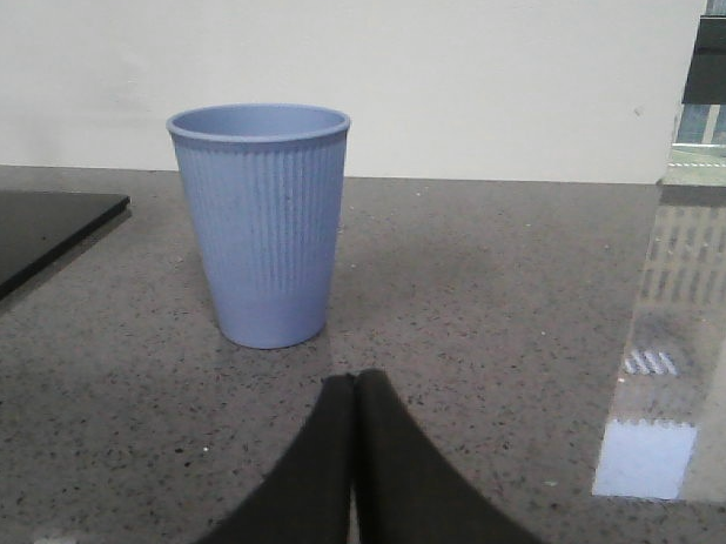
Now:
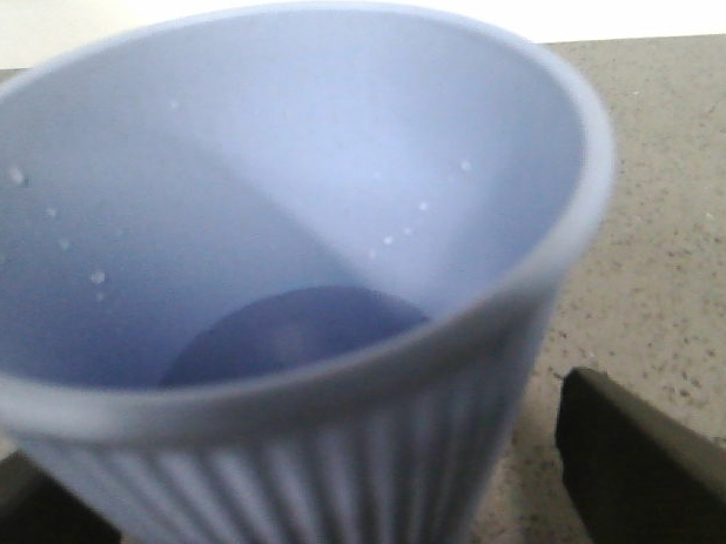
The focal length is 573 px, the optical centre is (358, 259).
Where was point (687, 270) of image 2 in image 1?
[467, 260]
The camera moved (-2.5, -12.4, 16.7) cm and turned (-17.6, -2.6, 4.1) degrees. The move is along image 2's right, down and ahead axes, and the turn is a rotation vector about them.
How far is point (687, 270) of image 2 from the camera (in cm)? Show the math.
Match in image 1: (467, 260)
Lens distortion: small
With the camera's turn undone = (467, 260) rotated by (17.6, 2.6, -4.1) degrees = (494, 68)
Parallax in y = 68 - 270 = -202 px
Pixels from centre = 68 - 259 = -191 px
Depth = (focal length * move down - pixels from centre * move ahead) / parallax = (573 * (-12.4) - (-191) * 16.7) / (-202) = (-7105.2 - (-3189.7)) / (-202) = -3915.5 / (-202) = 19.4 cm
